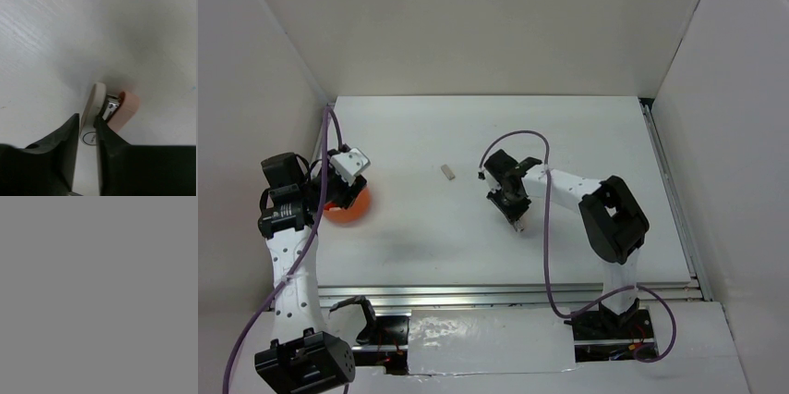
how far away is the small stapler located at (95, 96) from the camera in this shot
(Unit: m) around 0.136 m
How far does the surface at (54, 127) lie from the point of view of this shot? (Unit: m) around 0.185 m
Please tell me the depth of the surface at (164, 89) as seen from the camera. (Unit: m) around 0.156 m
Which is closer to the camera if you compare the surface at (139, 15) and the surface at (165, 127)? the surface at (139, 15)
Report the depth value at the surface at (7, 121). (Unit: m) around 0.177 m
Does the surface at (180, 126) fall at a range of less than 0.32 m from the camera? yes
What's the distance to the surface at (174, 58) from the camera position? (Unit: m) around 0.137 m
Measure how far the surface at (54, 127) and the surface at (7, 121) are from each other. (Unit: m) around 0.053 m
